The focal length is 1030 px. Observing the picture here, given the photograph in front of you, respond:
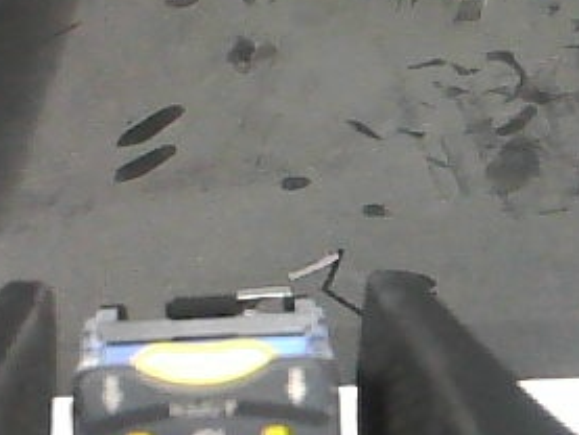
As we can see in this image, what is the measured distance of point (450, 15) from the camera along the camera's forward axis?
17.40 inches

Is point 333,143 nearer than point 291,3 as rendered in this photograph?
Yes

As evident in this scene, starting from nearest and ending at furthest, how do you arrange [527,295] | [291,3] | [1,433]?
[1,433] < [527,295] < [291,3]

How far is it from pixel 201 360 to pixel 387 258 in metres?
0.257

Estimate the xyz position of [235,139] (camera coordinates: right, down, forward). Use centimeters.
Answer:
(-2.1, -3.0, 40.3)

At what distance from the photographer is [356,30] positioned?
440 millimetres

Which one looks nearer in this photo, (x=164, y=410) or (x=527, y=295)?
(x=164, y=410)

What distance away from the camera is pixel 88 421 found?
0.103 m

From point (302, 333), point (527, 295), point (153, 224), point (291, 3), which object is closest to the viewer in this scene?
point (302, 333)

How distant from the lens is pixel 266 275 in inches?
14.20

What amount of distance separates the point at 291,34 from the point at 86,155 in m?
0.105

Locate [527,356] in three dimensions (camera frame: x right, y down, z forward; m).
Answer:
(0.073, 0.042, 0.336)

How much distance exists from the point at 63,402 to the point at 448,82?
19.9 cm

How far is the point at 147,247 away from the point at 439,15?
167mm

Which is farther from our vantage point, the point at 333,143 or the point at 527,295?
the point at 333,143

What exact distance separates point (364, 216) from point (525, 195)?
57 millimetres

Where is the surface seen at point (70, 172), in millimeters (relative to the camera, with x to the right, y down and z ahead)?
(-85, -17, 396)

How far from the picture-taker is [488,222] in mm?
369

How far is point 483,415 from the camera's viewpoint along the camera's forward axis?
92 mm

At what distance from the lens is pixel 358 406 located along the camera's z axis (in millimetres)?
121

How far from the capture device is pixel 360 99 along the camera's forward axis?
412mm

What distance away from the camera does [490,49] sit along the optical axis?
1.403 feet

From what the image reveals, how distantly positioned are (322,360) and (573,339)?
24.5 centimetres
